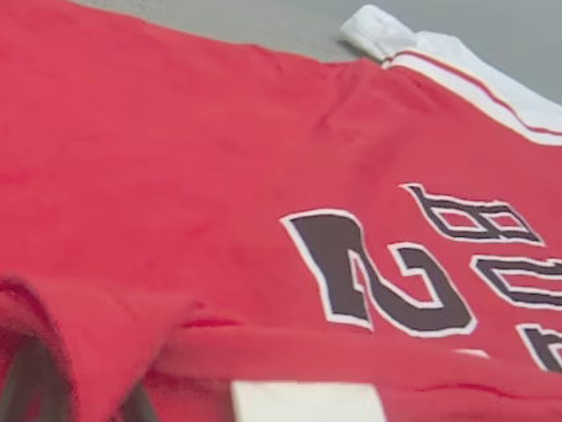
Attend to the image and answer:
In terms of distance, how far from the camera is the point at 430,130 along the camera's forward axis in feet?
1.132

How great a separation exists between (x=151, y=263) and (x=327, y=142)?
4.50 inches

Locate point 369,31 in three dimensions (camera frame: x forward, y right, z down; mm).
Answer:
(404, 45, -97)

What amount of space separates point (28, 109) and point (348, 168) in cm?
12.6

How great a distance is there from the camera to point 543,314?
0.937 feet

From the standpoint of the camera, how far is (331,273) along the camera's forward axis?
0.223 m

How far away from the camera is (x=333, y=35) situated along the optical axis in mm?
412

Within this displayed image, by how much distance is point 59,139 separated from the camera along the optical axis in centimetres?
21.5

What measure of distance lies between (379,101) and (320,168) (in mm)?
64

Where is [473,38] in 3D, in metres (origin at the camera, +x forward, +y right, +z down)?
(0.834, 0.200, -0.185)

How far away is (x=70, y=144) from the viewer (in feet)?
0.710

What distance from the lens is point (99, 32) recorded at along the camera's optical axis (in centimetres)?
26.2

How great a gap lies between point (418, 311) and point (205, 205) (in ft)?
0.272

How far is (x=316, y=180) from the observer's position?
0.265 meters

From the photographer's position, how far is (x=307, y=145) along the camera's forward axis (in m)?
0.285

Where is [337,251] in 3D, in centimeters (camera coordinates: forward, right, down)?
(23.1, 1.8, 1.4)
